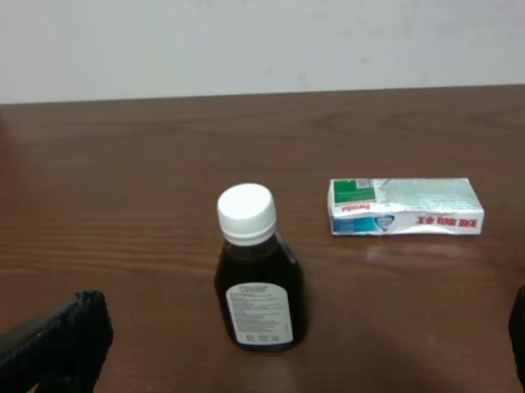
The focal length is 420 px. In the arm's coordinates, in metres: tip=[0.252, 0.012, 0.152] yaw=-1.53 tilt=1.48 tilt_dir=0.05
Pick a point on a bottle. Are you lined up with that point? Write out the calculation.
Bottle: pixel (258, 273)
Where the gripper would land if lowered vertically: below the image
Error right in the image ≈ -0.027 m
Error up in the image ≈ 0.101 m
Image right, in the arm's axes = (cos(yaw), sin(yaw)) = (cos(-1.53), sin(-1.53)) = (0.041, -0.999)
Image up, in the arm's axes = (-sin(yaw), cos(yaw)) = (0.999, 0.041)
Move = error right × image right + error up × image up = -0.027 × (0.041, -0.999) + 0.101 × (0.999, 0.041) = (0.100, 0.031) m
Goal = tip + move = (0.252, 0.012) + (0.100, 0.031) = (0.352, 0.043) m
Distance to move = √(0.100² + 0.031²) = 0.105 m
Lined up (within 0.02 m)? 0.105 ≥ 0.02, so no
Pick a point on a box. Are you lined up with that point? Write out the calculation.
Box: pixel (379, 206)
Where the gripper would land if lowered vertically: below the image
Error right in the image ≈ 0.056 m
Error up in the image ≈ 0.203 m
Image right, in the arm's axes = (cos(yaw), sin(yaw)) = (cos(-1.53), sin(-1.53)) = (0.041, -0.999)
Image up, in the arm's axes = (-sin(yaw), cos(yaw)) = (0.999, 0.041)
Move = error right × image right + error up × image up = 0.056 × (0.041, -0.999) + 0.203 × (0.999, 0.041) = (0.205, -0.048) m
Goal = tip + move = (0.252, 0.012) + (0.205, -0.048) = (0.457, -0.036) m
Distance to move = √(0.205² + (-0.048)²) = 0.211 m
Lined up (within 0.02 m)? 0.211 ≥ 0.02, so no
